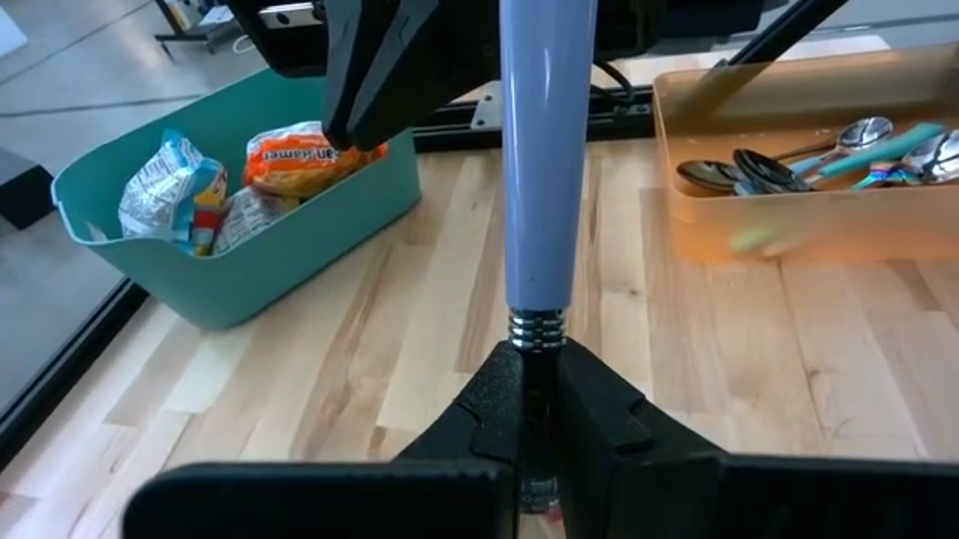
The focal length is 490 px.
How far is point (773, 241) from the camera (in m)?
0.337
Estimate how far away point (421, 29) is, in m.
0.169
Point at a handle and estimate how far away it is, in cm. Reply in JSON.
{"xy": [547, 136], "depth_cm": 8.5}
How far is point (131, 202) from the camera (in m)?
0.371
